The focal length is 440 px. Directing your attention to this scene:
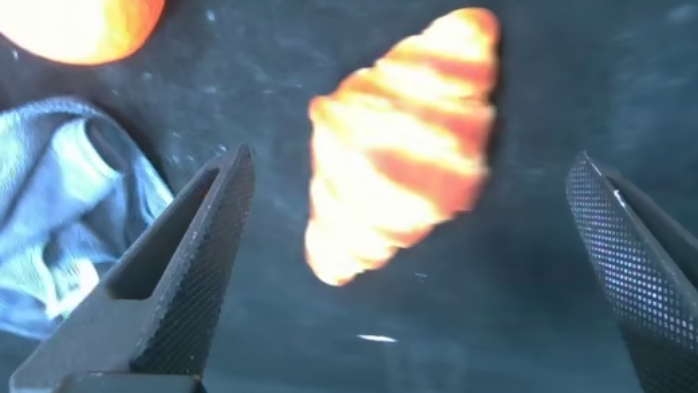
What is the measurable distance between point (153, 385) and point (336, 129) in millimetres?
134

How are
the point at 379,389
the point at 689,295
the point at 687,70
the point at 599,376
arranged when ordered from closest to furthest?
the point at 689,295
the point at 687,70
the point at 599,376
the point at 379,389

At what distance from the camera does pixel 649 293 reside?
0.08 m

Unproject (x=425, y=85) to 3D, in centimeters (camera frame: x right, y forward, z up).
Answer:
(3.2, 17.7, 4.6)

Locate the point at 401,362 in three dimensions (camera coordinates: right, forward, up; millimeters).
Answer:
(34, 281, -107)

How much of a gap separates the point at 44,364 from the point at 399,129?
13.9cm

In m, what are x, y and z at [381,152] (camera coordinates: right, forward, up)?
(0.014, 0.181, 0.018)

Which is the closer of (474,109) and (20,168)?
(474,109)

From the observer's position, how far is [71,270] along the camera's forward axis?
0.809ft

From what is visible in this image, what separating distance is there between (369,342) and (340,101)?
16.4cm

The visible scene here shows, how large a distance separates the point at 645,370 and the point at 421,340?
0.19 metres

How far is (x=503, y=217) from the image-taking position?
0.741 ft

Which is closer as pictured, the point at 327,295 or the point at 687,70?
the point at 687,70

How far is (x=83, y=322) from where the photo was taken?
76mm

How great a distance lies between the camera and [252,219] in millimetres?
261

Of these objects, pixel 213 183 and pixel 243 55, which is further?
pixel 243 55

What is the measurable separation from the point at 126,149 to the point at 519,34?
21.2 cm

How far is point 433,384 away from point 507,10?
0.23 metres

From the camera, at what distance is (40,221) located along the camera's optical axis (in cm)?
23.9

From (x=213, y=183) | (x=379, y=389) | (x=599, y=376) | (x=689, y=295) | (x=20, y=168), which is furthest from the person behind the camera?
(x=379, y=389)

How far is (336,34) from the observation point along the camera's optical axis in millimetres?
206

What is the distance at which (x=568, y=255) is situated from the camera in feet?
0.74

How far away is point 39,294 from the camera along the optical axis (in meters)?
0.24
